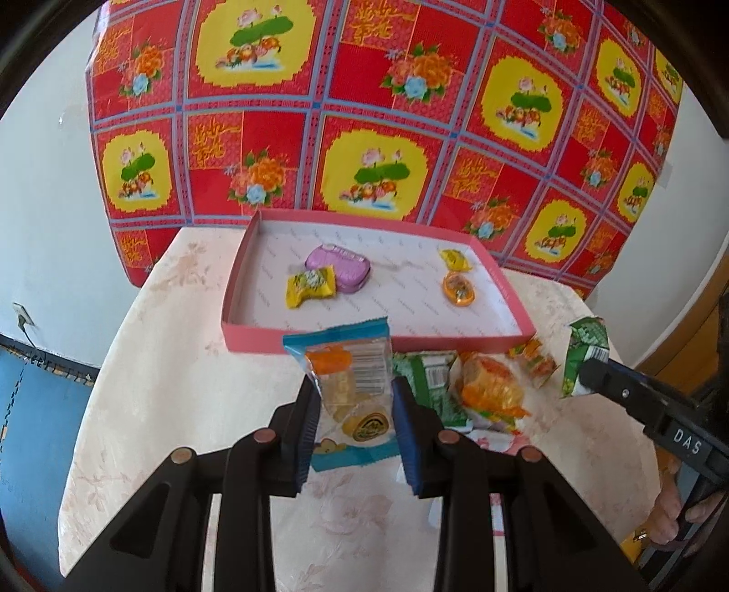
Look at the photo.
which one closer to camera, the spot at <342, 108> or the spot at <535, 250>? the spot at <342, 108>
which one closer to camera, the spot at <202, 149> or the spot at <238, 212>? the spot at <202, 149>
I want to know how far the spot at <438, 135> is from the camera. 24.2 cm
